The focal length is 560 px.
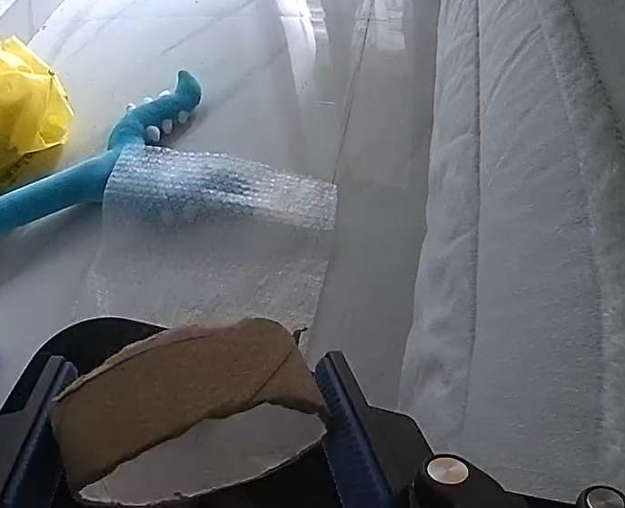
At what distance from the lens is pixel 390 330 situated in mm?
604

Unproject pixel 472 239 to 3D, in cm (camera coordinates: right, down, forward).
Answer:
(6.7, -0.5, 22.8)

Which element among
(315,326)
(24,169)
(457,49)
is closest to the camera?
(457,49)

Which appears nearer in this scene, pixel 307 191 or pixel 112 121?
pixel 307 191

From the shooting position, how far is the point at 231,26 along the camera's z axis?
94.4 centimetres

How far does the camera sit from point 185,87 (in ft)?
2.65

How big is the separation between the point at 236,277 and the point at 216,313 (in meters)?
0.05

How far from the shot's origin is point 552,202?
179 mm

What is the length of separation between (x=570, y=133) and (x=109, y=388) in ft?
0.55

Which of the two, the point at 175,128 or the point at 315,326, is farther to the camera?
the point at 175,128

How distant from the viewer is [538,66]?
0.702 ft

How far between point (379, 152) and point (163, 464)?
2.207 ft

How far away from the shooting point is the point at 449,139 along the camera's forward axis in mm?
306

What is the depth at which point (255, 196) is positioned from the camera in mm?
698

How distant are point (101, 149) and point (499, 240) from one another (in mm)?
731

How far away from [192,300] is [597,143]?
1.779 ft

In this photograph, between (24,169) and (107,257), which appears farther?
(24,169)

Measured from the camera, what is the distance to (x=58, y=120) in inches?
30.79

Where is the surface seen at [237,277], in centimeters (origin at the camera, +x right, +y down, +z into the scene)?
(-8.8, 2.8, 65.9)

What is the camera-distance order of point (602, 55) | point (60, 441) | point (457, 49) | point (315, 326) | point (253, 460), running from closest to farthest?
point (60, 441)
point (253, 460)
point (602, 55)
point (457, 49)
point (315, 326)

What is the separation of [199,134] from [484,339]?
0.68 m

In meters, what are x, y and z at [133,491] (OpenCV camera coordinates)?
(-0.036, 0.051, 0.107)

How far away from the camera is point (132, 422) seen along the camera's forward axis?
3.28 inches
